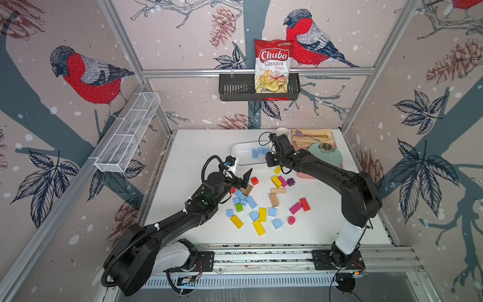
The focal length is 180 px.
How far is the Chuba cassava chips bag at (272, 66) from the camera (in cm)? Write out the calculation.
Endpoints: (272, 92), (273, 39)
Physical size ~ 23.9 cm
Size in pixels = sqrt((273 - 272)**2 + (92 - 39)**2) = 53 px
Depth = focal length * physical size / size in pixels = 180 * 23.9 / 53 = 81.2 cm
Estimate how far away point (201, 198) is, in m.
0.647
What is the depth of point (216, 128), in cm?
125.6
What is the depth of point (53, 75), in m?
0.546
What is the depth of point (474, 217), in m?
0.558
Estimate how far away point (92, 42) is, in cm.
68.0
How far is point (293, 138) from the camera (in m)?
1.154
